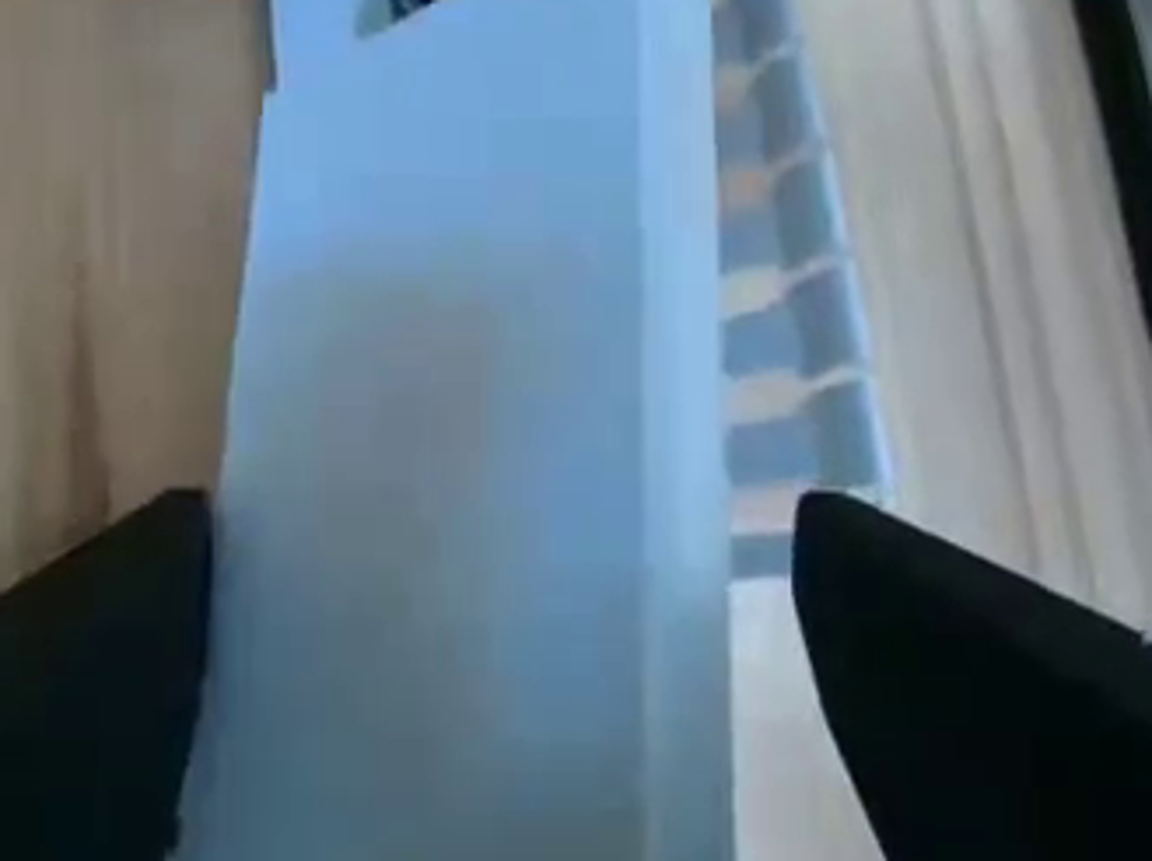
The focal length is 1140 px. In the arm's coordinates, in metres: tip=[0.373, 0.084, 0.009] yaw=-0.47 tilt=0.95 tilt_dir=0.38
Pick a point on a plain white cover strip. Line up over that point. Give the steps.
Plain white cover strip: pixel (484, 390)
Going straight down, the gripper lands at: (537, 544)
Gap right in the picture ≈ -0.013 m
Gap up in the picture ≈ 0.011 m
Picture right, in the arm's axes = (cos(yaw), sin(yaw)) = (cos(-0.47), sin(-0.47)) = (0.892, -0.453)
Picture up, in the arm's axes = (-sin(yaw), cos(yaw)) = (0.453, 0.892)
Move = gap right * picture right + gap up * picture up = -0.013 * (0.892, -0.453) + 0.011 * (0.453, 0.892) = (-0.007, 0.016) m
New position = tip + move = (0.373, 0.084) + (-0.007, 0.016) = (0.366, 0.100) m
Distance to move = sqrt((-0.007)^2 + 0.016^2) = 0.017 m
Already lined up (within 0.02 m)? 0.017 < 0.02, so yes
